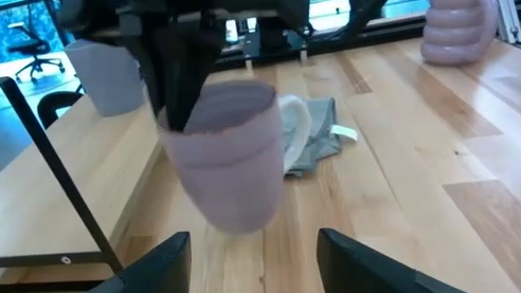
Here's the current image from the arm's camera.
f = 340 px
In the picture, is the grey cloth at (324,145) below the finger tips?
no
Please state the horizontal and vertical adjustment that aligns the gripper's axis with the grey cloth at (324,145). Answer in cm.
10.7 right, 3.5 down
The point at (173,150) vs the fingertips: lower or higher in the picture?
higher
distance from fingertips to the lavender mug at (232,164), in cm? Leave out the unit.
11.4
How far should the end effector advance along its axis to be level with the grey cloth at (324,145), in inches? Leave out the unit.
11.3
